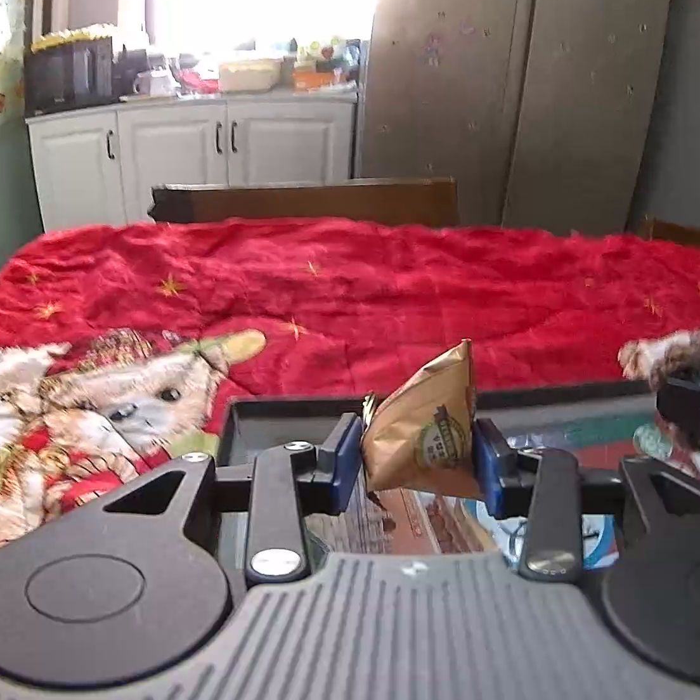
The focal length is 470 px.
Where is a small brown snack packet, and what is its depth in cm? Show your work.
Location: (415, 442)
Opposite edges: (367, 423), (471, 418)
Size in the image = √((471 - 367)² + (423 - 418)²) = 104 px
Physical size ≈ 3.1 cm
Distance from the camera = focal length · physical size / size in the image = 470 · 3.1 / 104 = 14.0 cm
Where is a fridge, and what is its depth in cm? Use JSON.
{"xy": [517, 33], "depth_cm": 114.4}
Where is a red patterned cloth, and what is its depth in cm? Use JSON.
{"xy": [105, 331], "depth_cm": 32.0}
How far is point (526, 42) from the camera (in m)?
1.158
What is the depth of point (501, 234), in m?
0.547
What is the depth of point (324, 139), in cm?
157.0
